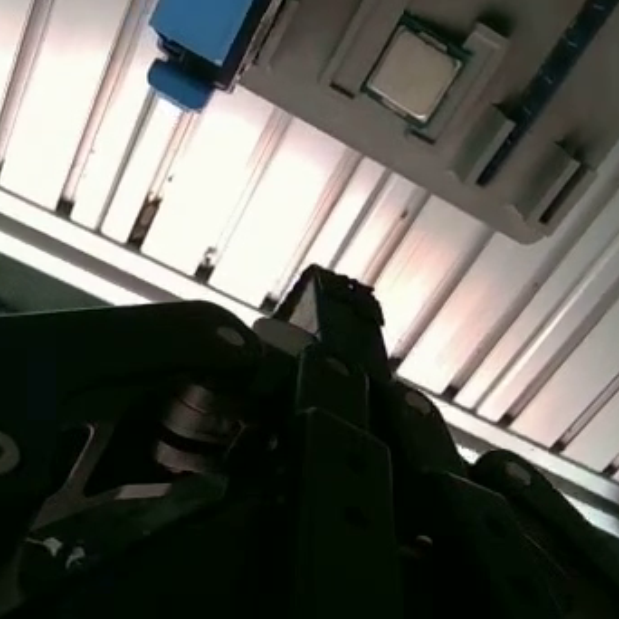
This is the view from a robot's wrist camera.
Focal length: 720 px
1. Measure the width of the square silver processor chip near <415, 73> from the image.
32 millimetres
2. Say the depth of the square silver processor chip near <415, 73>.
317 millimetres
